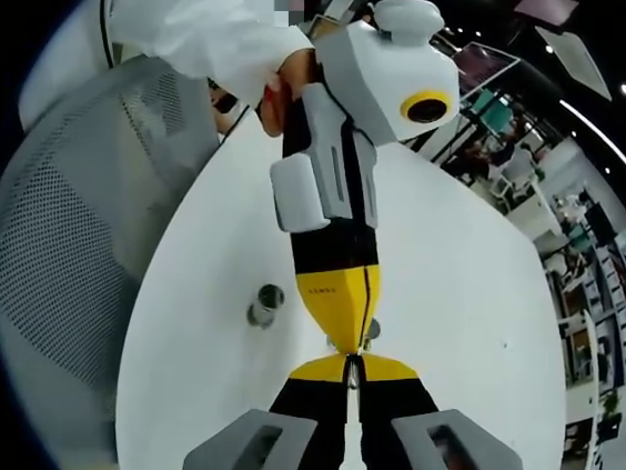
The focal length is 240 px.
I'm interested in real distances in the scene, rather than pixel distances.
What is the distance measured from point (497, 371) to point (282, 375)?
38.4 cm

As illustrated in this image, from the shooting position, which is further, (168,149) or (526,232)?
(526,232)

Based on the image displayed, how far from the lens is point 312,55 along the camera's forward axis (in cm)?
10.3

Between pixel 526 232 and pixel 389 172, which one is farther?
pixel 526 232

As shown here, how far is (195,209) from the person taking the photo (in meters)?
0.25

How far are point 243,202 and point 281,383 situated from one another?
20.7 centimetres

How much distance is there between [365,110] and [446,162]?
235.5cm

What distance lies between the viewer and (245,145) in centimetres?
34.0

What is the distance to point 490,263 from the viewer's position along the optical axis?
1.411ft

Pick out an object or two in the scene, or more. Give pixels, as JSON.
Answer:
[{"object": "cotter pin", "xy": [353, 371]}, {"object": "mesh chair", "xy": [71, 258]}]

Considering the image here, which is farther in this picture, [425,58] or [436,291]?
[436,291]

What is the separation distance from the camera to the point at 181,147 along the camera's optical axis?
271 millimetres

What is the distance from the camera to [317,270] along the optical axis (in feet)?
0.32

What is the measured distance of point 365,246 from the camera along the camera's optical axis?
0.13 meters

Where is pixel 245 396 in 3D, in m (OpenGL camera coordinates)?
(-0.065, -0.140, -0.168)

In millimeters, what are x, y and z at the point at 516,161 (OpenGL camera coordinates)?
(2591, 1035, -2106)

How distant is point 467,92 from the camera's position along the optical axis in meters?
0.44

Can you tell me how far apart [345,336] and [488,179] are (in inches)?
101.23
